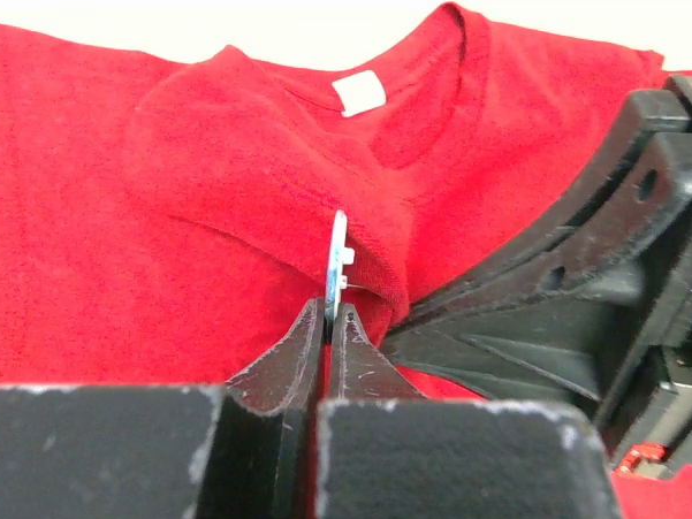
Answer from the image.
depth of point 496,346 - 15 cm
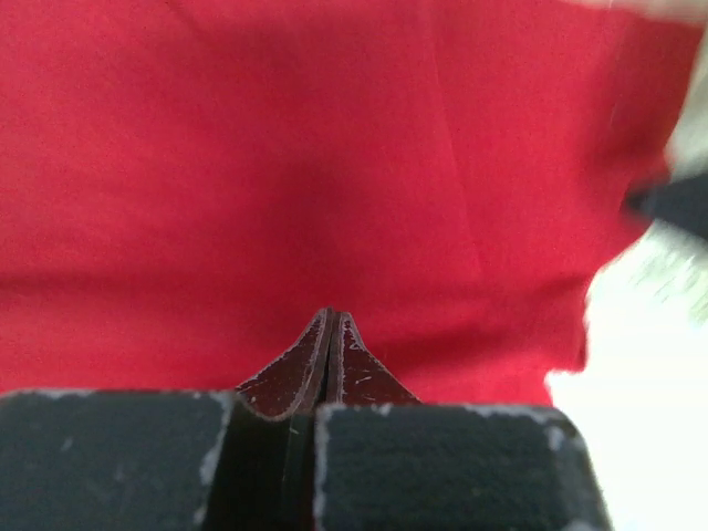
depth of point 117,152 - 14 cm
